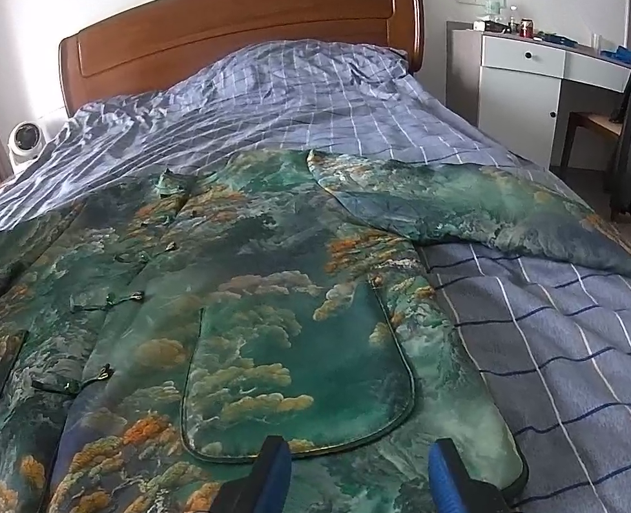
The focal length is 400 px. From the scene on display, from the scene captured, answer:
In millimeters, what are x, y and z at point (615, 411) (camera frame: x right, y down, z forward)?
(199, 94, 192)

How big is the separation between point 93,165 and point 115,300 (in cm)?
87.2

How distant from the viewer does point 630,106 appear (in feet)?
4.062

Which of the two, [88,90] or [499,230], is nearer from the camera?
[499,230]

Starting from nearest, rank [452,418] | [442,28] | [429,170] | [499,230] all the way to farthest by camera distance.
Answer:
[452,418] → [499,230] → [429,170] → [442,28]

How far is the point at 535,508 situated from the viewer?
15.5cm

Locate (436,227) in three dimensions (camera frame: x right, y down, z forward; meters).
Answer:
(0.122, -0.032, 0.390)

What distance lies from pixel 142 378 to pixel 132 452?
0.057 metres

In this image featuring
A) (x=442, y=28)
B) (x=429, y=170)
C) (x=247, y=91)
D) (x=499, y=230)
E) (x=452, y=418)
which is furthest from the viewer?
(x=442, y=28)

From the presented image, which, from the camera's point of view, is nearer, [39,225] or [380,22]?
[39,225]

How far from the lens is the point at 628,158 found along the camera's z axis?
4.267ft

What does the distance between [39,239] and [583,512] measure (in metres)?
0.722

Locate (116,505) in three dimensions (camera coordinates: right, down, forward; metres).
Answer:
(-0.121, 0.134, 0.173)

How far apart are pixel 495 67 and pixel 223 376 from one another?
1.780 m

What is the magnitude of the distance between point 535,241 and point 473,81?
62.35 inches

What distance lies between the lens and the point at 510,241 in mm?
368

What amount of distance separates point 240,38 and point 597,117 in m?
1.865

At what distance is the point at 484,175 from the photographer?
0.434 metres

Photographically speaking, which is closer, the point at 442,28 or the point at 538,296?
the point at 538,296

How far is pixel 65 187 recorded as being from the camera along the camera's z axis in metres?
0.879

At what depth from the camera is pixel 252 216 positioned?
0.425 meters

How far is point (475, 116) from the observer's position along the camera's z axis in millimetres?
1669

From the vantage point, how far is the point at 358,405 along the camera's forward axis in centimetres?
21.2
